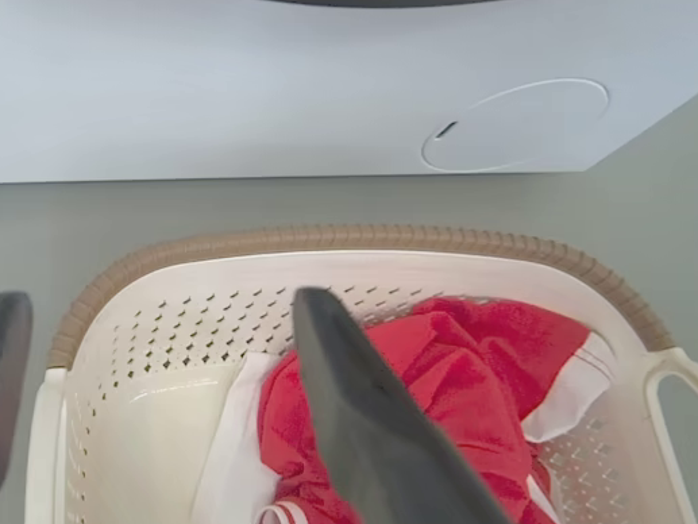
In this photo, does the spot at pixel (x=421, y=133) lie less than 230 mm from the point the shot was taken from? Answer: no
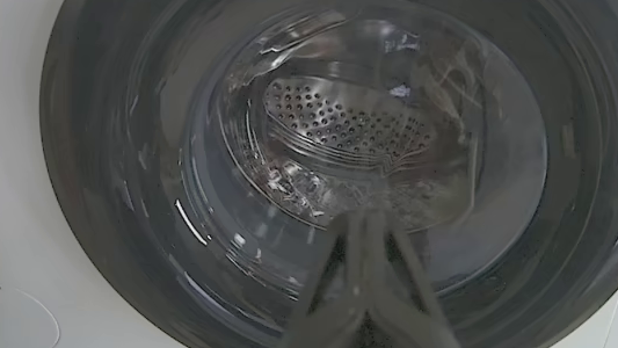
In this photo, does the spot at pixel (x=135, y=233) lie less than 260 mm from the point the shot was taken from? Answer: no
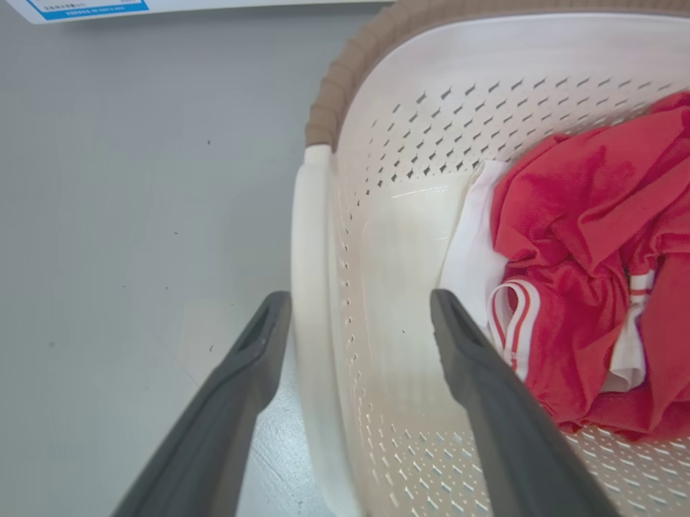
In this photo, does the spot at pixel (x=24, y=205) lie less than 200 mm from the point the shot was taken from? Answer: no
